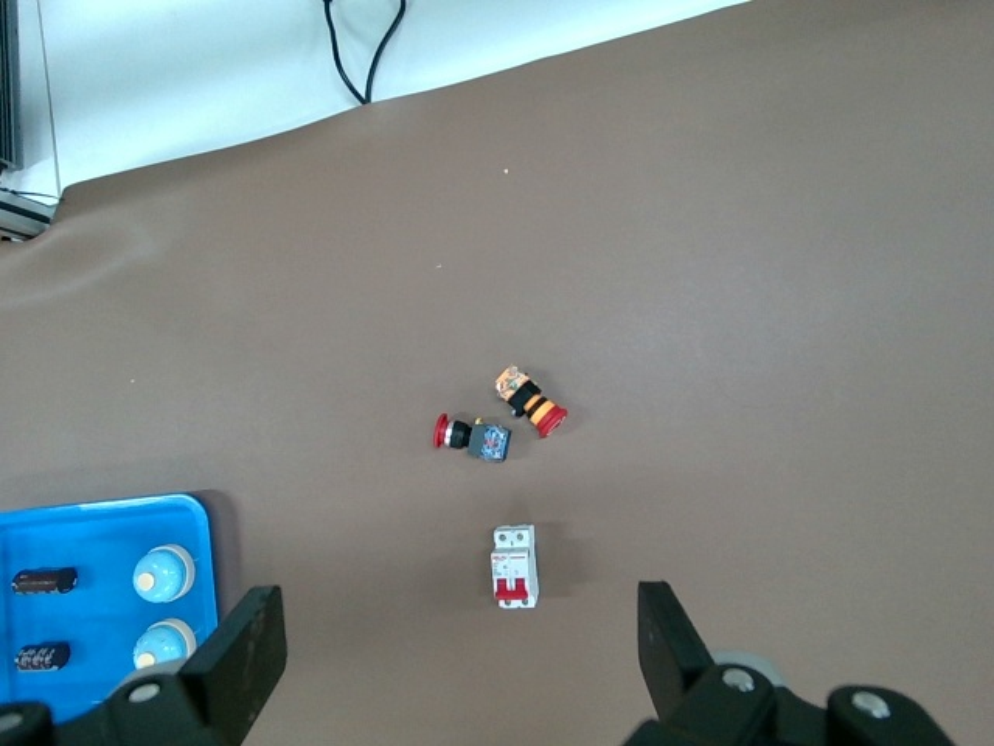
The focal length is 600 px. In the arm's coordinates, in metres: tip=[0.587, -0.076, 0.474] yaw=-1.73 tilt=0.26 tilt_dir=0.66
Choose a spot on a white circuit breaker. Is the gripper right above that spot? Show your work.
White circuit breaker: pixel (513, 558)
Going straight down, the gripper lands at: (575, 459)
Error right in the picture ≈ -0.057 m
Error up in the picture ≈ -0.090 m
Picture right, in the arm's axes = (cos(yaw), sin(yaw)) = (cos(-1.73), sin(-1.73)) = (-0.159, -0.987)
Picture up, in the arm's axes = (-sin(yaw), cos(yaw)) = (0.987, -0.159)
Move = error right × picture right + error up × picture up = -0.057 × (-0.159, -0.987) + (-0.090) × (0.987, -0.159) = (-0.080, 0.071) m
New position = tip + move = (0.587, -0.076) + (-0.080, 0.071) = (0.507, -0.005) m
Length of the move = √((-0.080)² + 0.071²) = 0.107 m
Lined up (within 0.02 m)? 0.107 ≥ 0.02, so no
